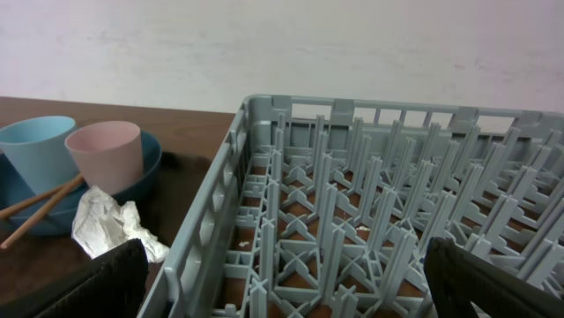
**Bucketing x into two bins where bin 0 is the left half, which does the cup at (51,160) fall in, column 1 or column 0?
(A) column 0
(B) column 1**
A

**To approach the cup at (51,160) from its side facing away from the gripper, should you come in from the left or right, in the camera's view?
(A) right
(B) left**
B

